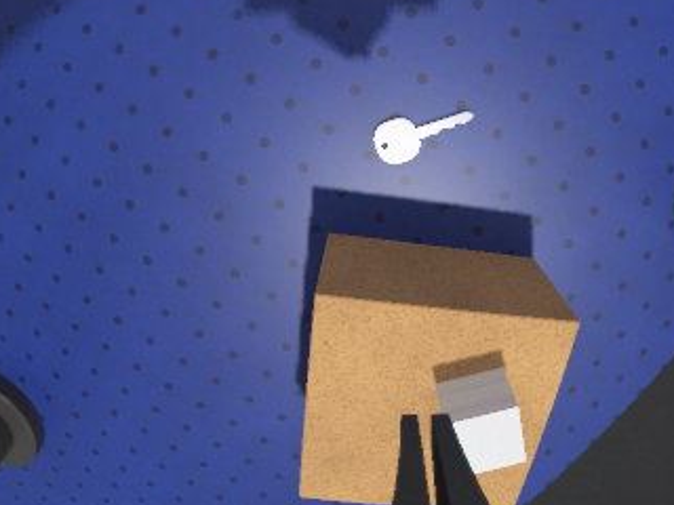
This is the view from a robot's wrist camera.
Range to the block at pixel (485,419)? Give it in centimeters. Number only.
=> 22.7
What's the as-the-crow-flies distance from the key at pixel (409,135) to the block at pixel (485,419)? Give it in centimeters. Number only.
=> 16.2
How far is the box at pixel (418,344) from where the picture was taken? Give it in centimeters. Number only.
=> 25.3
